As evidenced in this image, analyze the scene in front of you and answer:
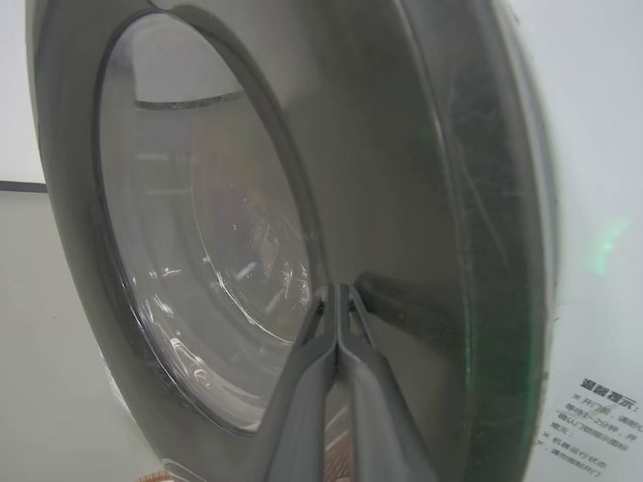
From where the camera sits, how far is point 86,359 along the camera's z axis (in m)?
0.688

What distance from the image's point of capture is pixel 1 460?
0.488 m

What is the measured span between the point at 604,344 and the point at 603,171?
0.069 metres

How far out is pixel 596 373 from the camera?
0.432 feet

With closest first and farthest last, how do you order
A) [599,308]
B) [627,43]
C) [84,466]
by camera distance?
1. [627,43]
2. [599,308]
3. [84,466]

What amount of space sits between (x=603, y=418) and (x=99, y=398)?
75.9 centimetres

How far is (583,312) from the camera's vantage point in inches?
5.30

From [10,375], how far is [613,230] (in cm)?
91.9

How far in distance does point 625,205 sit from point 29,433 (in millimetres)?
810

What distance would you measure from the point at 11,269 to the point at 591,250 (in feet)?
4.027

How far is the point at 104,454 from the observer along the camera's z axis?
0.529 metres

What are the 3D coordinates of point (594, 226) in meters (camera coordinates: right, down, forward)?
(0.103, -0.005, 0.122)

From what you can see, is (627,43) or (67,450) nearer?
(627,43)

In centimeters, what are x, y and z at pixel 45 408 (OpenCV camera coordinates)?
(-50.2, 30.4, 58.0)

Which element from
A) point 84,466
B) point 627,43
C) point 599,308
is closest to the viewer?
point 627,43

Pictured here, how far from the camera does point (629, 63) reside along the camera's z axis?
0.101 m

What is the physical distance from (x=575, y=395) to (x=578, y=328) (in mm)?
31

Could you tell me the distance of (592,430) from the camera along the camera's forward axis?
0.138m

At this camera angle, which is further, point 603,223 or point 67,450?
point 67,450

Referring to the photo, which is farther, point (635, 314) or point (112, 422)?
point (112, 422)

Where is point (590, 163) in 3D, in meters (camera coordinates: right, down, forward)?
(0.096, -0.028, 0.115)

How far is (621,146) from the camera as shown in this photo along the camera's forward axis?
4.24 inches

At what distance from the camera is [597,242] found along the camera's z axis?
12.2 centimetres
